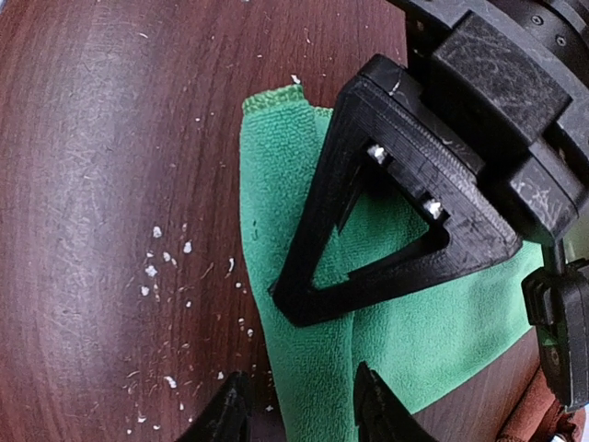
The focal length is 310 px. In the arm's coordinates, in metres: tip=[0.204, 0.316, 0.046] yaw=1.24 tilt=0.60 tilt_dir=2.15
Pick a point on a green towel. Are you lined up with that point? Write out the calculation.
Green towel: pixel (428, 340)
Spot straight below the gripper: (285, 366)
Offset right in the image ≈ 0.077 m
Offset up in the image ≈ -0.005 m (as if seen from straight overhead; perspective puts the point's pixel above the landing spot)
Image right, in the arm's axes = (cos(yaw), sin(yaw)) = (cos(1.24), sin(1.24)) = (0.325, 0.946)
Image up, in the arm's axes = (-sin(yaw), cos(yaw)) = (-0.946, 0.325)
Move = offset right × image right + offset up × image up = 0.077 × (0.325, 0.946) + (-0.005) × (-0.946, 0.325) = (0.030, 0.071) m
New position = tip + move = (0.204, 0.316) + (0.030, 0.071) = (0.234, 0.387) m
Length of the move = √(0.030² + 0.071²) = 0.077 m
Lined up (within 0.02 m)? 0.077 ≥ 0.02, so no
